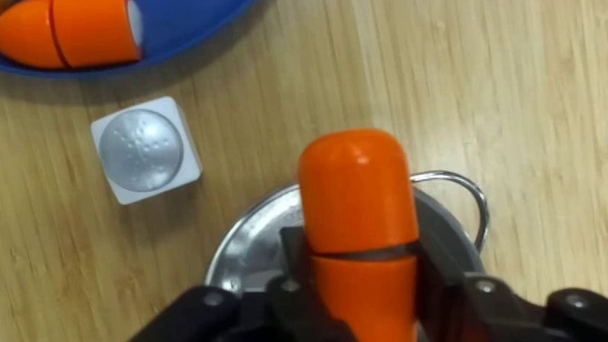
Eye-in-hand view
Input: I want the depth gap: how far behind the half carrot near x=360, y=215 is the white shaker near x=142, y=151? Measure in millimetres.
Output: 44 mm farther.
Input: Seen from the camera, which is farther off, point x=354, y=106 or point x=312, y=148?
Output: Point x=354, y=106 is the more distant one.
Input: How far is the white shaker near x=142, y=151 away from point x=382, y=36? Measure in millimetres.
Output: Approximately 134 mm.
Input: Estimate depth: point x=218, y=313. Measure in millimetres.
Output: It's roughly 112 mm from the lens.
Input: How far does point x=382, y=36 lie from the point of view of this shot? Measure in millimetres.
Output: 262 mm, roughly.
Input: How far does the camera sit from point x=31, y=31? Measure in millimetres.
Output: Somewhere near 217 mm.
